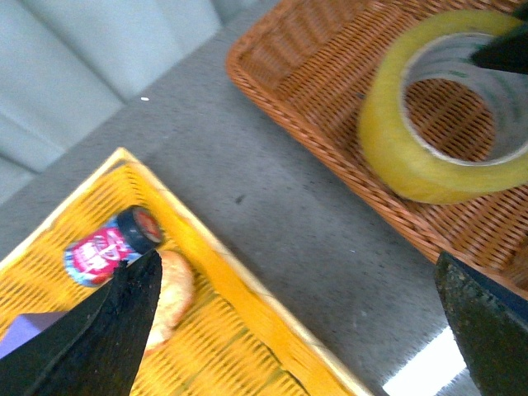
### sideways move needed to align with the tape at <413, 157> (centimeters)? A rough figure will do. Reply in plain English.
The horizontal offset in the image from the tool tip to the tape at <413, 157> is 8 centimeters right.

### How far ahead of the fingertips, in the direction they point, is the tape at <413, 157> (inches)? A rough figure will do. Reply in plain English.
Measured along the approach axis, the fingertips are short of the tape at <413, 157> by 4 inches.

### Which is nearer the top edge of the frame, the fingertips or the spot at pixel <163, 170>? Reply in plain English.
The spot at pixel <163, 170> is closer to the top edge than the fingertips.

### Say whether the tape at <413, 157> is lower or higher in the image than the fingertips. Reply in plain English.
In the image, the tape at <413, 157> appears higher than the fingertips.

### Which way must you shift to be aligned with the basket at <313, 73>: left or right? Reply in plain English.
With the gripper as reference, the basket at <313, 73> sits to the right.

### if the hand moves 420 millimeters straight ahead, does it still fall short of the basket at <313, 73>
no

